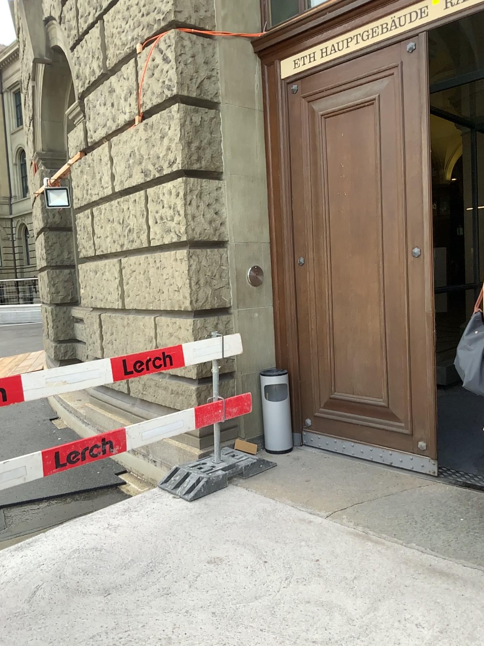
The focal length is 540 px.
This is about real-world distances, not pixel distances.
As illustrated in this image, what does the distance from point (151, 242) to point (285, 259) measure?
3.51 feet

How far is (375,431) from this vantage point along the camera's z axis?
381 cm

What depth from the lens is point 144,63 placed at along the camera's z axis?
4133mm

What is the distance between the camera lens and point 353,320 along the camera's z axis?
12.7 ft

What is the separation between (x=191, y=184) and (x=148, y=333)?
131 cm

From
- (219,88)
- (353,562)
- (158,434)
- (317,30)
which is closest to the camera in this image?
(353,562)

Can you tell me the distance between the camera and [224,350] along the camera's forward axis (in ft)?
11.9

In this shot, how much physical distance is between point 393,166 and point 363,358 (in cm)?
132

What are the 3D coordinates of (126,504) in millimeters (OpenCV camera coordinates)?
(-737, 1155, 3393)

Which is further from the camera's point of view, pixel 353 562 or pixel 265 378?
pixel 265 378

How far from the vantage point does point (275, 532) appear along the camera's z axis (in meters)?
2.93

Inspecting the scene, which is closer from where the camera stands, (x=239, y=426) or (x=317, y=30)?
(x=317, y=30)

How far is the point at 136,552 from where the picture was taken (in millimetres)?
2842

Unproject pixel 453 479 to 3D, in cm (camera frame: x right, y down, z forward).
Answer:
(137, 103, 350)

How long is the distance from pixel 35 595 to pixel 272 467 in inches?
71.0

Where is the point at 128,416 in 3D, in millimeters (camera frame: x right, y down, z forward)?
(-1020, 848, 4801)

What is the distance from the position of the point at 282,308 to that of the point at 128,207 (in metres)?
1.60

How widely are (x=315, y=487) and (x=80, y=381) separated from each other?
5.32 ft

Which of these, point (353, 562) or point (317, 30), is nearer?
point (353, 562)

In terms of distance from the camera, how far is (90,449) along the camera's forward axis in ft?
10.4

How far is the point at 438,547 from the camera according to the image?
8.71 ft

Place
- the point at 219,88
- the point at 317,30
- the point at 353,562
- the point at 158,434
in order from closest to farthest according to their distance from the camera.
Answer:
the point at 353,562 < the point at 158,434 < the point at 317,30 < the point at 219,88

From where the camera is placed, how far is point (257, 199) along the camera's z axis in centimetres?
422
